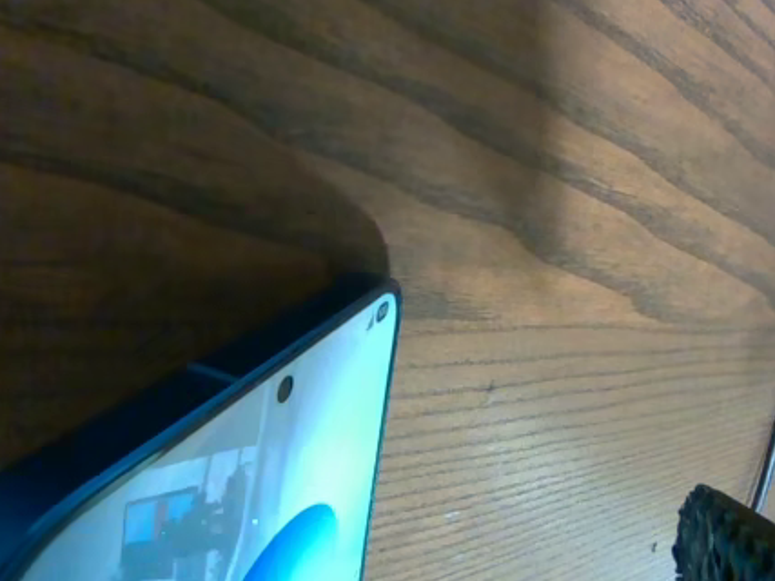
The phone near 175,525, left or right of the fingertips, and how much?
Left by 27 mm.

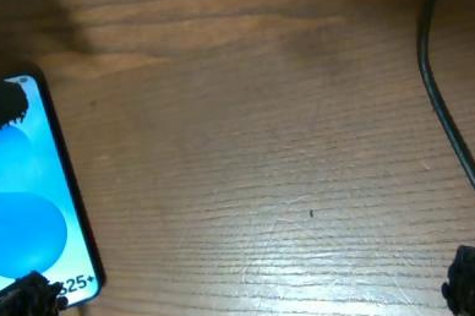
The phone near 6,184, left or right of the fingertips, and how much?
Left by 149 mm.

